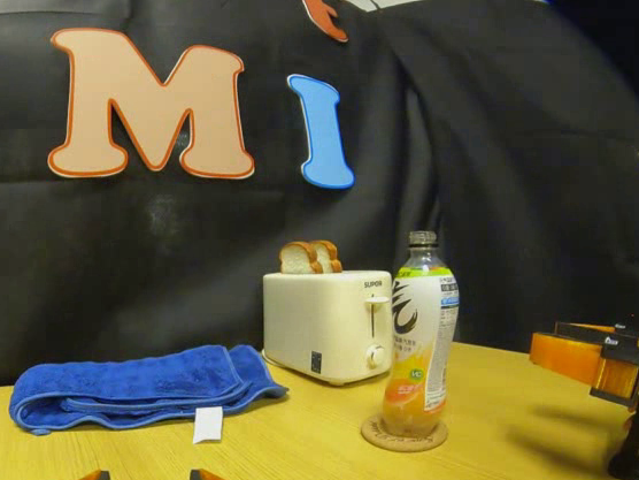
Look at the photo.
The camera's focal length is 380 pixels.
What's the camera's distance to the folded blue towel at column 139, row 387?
36.4 centimeters
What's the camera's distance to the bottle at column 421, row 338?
32.4 centimeters
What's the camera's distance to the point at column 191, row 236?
59.4 centimeters
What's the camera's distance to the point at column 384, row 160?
101.3 centimeters
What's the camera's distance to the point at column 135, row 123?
52.1 centimeters
